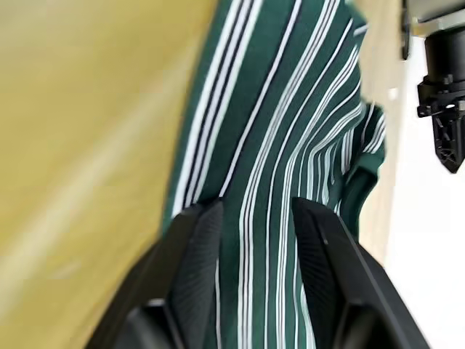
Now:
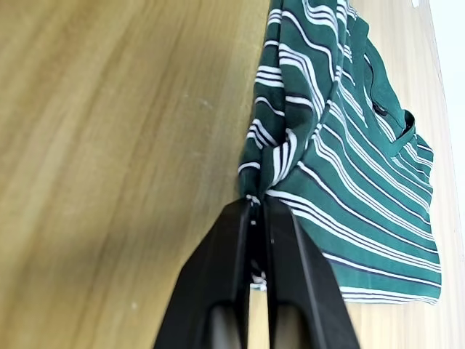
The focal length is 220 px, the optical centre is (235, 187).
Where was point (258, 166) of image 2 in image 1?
moved
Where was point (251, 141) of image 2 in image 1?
moved
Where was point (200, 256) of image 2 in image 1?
on the gripper
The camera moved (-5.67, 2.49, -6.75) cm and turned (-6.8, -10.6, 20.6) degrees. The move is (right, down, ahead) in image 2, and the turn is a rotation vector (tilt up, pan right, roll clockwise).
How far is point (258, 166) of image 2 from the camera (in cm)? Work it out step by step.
Match in image 1: it moved, so can't triangulate
Depth ≈ 11.8 cm
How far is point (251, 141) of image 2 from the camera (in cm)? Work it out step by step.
Match in image 1: it moved, so can't triangulate
Depth ≈ 12.3 cm
